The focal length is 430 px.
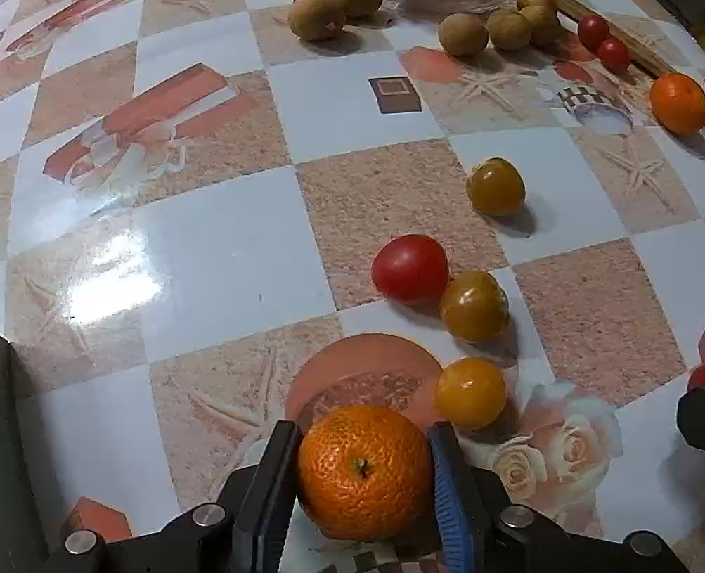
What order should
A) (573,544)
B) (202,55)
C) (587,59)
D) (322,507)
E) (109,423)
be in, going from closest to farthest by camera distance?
(573,544) → (322,507) → (109,423) → (202,55) → (587,59)

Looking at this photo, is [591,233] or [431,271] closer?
[431,271]

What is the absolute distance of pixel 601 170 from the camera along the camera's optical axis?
177 millimetres

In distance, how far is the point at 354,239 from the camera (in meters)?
0.153

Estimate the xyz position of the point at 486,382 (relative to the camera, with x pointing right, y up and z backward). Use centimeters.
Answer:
(3.9, -2.8, -11.9)

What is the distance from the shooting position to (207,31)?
20.2 cm

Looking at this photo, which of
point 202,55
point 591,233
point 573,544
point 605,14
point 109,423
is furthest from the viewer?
point 605,14

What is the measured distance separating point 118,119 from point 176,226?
0.076 m

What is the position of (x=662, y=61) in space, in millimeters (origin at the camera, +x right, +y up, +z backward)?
(214, 164, -216)

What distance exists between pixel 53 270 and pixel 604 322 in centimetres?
21.6

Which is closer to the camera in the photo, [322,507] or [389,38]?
[322,507]

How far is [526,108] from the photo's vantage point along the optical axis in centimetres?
18.8

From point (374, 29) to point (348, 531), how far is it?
0.753 ft

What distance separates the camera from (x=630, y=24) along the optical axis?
0.250 meters

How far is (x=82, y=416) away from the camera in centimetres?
12.2

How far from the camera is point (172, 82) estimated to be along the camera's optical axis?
0.184 metres

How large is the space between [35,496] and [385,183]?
17.6 cm

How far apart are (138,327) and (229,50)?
0.148 m

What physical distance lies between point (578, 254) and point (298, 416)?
123 mm

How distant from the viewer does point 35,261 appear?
144 mm

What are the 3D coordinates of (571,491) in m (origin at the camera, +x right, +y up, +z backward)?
(0.074, -0.068, -0.121)

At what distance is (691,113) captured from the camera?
0.576 ft

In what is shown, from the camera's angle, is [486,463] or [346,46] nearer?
[486,463]
